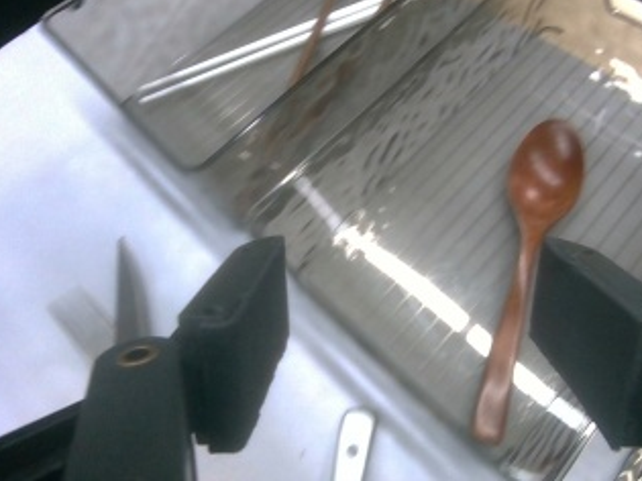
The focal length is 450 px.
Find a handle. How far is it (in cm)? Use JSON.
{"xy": [496, 388], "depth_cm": 21.8}
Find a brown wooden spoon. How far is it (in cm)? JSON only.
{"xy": [547, 170], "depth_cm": 25.0}
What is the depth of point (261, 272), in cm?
8.3
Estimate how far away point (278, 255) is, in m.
0.092
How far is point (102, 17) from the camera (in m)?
0.277
